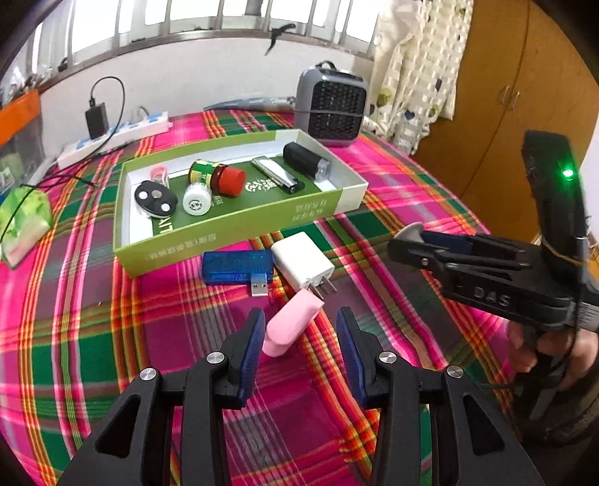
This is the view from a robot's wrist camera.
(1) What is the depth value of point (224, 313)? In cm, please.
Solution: Point (224, 313) sits about 15.1cm away.
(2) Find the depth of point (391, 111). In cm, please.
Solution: Its depth is about 59.0cm.
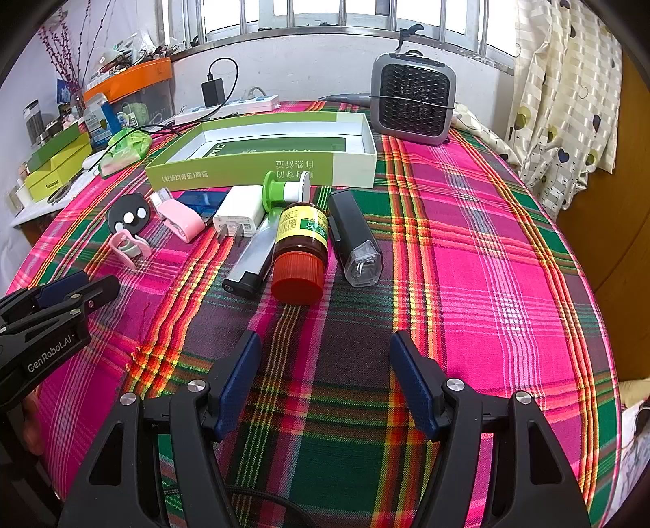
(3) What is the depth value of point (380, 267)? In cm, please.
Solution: Point (380, 267) sits about 13.6cm away.
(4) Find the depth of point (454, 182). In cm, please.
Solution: Its depth is about 23.5cm.
